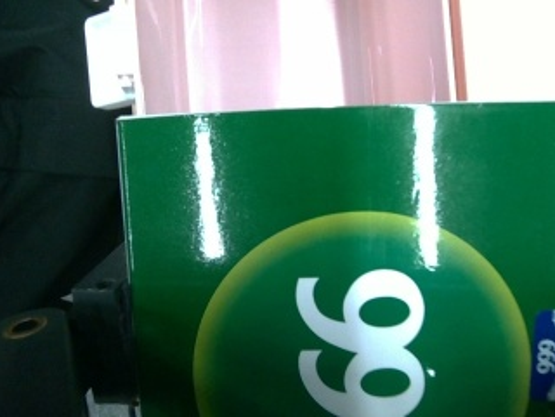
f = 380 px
How far is the point at (451, 353) from me, looking through this camera, in cm? Digits only. Answer: 6.7
distance from camera to the point at (389, 52), in cm? Digits only. Answer: 31.4
Where in the image do you see a glossy green cardboard carton, and how far from the camera (in cm)? Answer: (354, 261), 6.6 centimetres
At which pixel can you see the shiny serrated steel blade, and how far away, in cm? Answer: not in frame
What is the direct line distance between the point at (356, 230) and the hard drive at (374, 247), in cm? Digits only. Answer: can't see any hard drive
